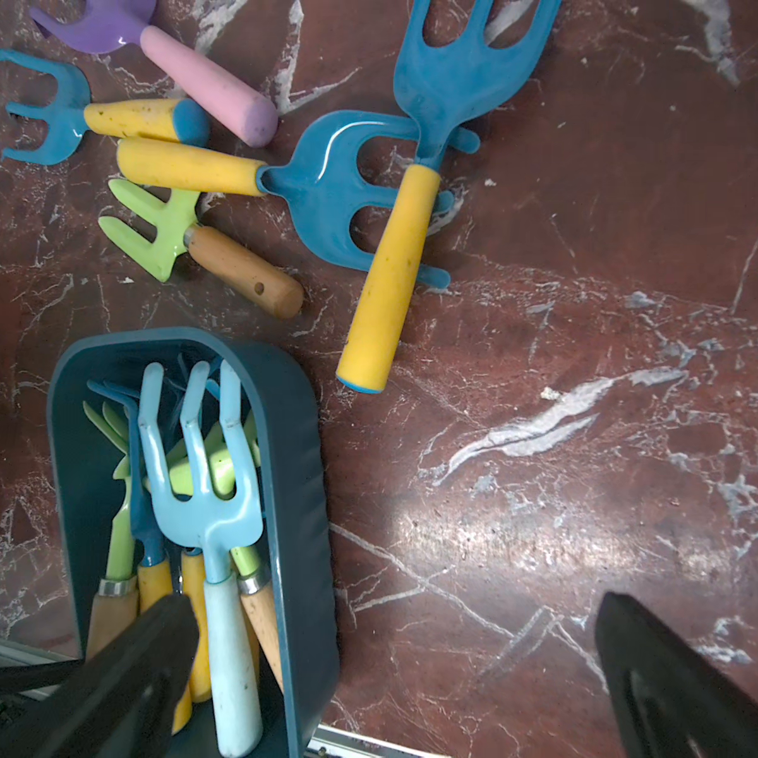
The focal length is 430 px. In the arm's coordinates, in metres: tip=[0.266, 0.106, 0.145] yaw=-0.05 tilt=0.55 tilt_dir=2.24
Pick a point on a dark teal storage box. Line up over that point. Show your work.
Dark teal storage box: at (110, 356)
Going straight down, the gripper lands at: (493, 462)
Gap right in the image ≈ -0.217 m
Gap up in the image ≈ 0.048 m
Image right, in the arm's axes = (cos(yaw), sin(yaw)) = (cos(-0.05), sin(-0.05)) = (0.999, -0.050)
Image up, in the arm's axes = (-sin(yaw), cos(yaw)) = (0.050, 0.999)
Move = gap right × image right + gap up × image up = -0.217 × (0.999, -0.050) + 0.048 × (0.050, 0.999) = (-0.214, 0.059) m
New position = tip + move = (0.266, 0.106) + (-0.214, 0.059) = (0.052, 0.165) m
Distance to move = √((-0.214)² + 0.059²) = 0.222 m
Lined up to begin with (within 0.02 m)? 0.222 ≥ 0.02, so no
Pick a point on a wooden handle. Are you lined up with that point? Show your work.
Wooden handle: at (216, 251)
Going straight down, the gripper lands at: (493, 462)
Gap right in the image ≈ -0.160 m
Gap up in the image ≈ 0.107 m
Image right, in the arm's axes = (cos(yaw), sin(yaw)) = (cos(-0.05), sin(-0.05)) = (0.999, -0.050)
Image up, in the arm's axes = (-sin(yaw), cos(yaw)) = (0.050, 0.999)
Move = gap right × image right + gap up × image up = -0.160 × (0.999, -0.050) + 0.107 × (0.050, 0.999) = (-0.154, 0.115) m
New position = tip + move = (0.266, 0.106) + (-0.154, 0.115) = (0.112, 0.221) m
Distance to move = √((-0.154)² + 0.115²) = 0.192 m
Lined up (within 0.02 m)? 0.192 ≥ 0.02, so no
